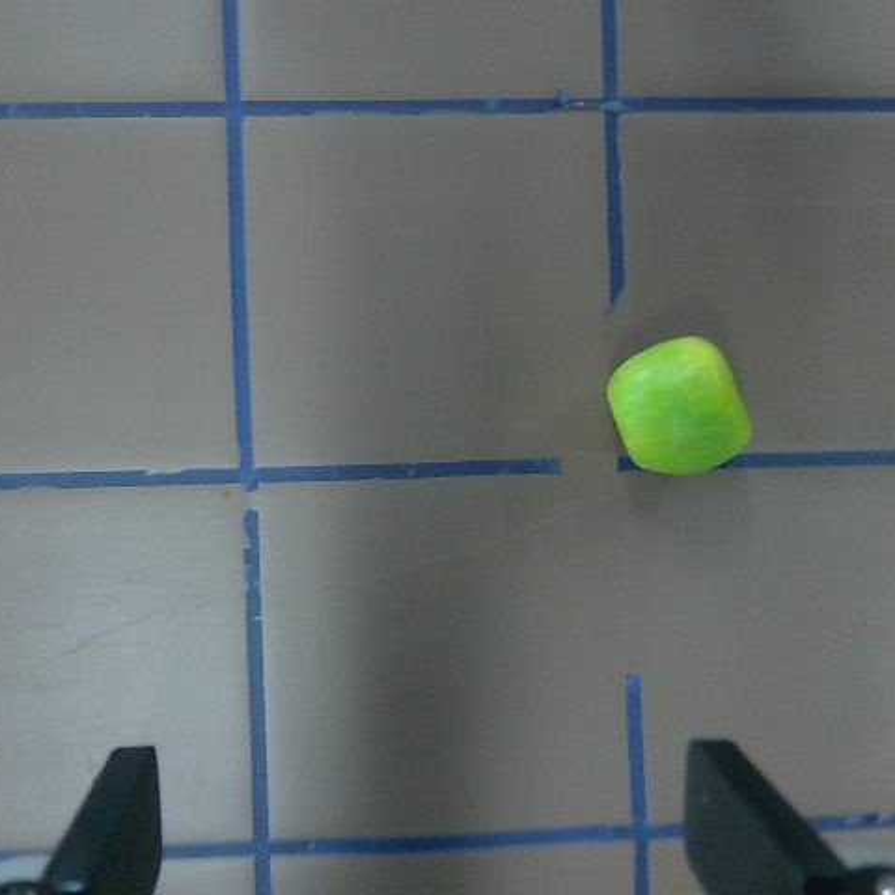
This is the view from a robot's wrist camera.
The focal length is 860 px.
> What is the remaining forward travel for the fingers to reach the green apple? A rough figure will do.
348 millimeters
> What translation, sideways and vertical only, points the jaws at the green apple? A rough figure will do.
Right 178 millimeters, then up 36 millimeters
